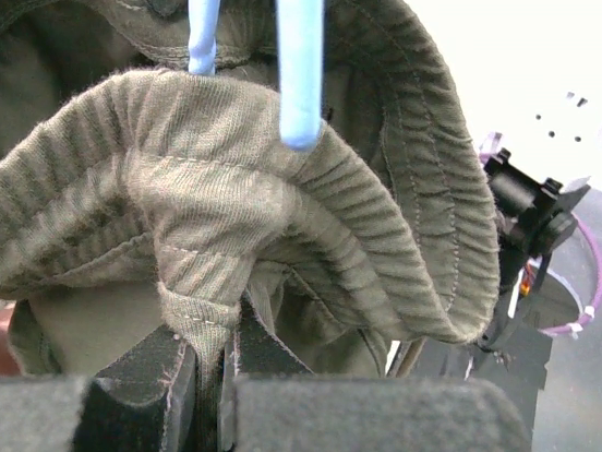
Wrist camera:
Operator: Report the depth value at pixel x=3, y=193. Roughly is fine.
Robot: That's 11 centimetres.
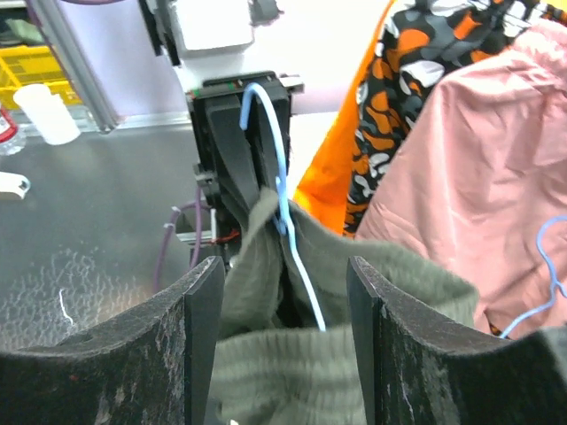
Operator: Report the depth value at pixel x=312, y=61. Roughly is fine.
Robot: That's 74 centimetres.
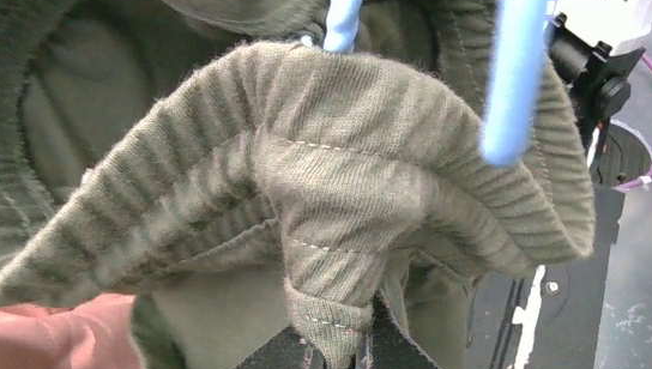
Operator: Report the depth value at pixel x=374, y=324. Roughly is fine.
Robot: That's 10 centimetres.
